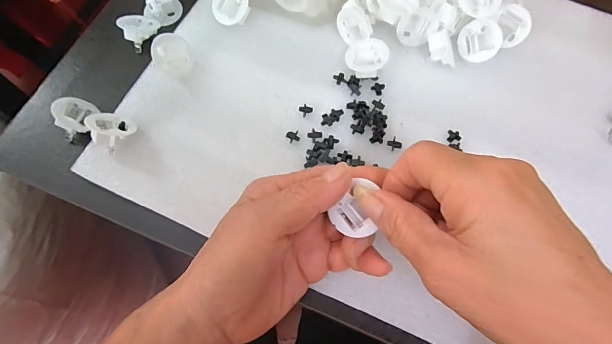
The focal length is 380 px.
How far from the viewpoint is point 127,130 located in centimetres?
27.6

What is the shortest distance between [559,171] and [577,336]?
18.1 cm

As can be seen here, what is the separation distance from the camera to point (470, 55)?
0.314m

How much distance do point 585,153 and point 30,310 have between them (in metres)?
0.633

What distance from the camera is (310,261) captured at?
0.236 metres

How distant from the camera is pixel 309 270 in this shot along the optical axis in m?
0.238

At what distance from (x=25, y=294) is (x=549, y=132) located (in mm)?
587

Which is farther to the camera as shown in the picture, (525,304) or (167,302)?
(167,302)

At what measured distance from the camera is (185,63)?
306 mm

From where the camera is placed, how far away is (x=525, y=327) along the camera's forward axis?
142 mm

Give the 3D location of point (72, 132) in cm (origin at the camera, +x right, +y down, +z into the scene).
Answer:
(-17.9, -3.0, 29.4)

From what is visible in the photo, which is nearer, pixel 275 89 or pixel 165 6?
pixel 275 89

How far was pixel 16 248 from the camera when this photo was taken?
1.428 feet

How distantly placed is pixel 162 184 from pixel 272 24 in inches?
6.46

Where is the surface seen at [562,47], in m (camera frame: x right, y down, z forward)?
(0.216, -0.105, 0.322)

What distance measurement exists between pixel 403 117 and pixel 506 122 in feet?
0.263

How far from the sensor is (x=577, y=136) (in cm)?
29.2

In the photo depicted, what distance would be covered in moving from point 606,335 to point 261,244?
0.463 ft

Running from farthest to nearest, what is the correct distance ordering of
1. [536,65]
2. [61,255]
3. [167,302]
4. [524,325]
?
[61,255] > [536,65] > [167,302] > [524,325]

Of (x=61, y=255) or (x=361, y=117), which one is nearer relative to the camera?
(x=361, y=117)

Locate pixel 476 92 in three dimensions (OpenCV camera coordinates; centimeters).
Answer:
(13.7, -6.4, 30.9)

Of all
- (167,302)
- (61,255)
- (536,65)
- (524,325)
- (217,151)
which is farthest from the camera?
(61,255)

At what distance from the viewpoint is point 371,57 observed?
0.295 m
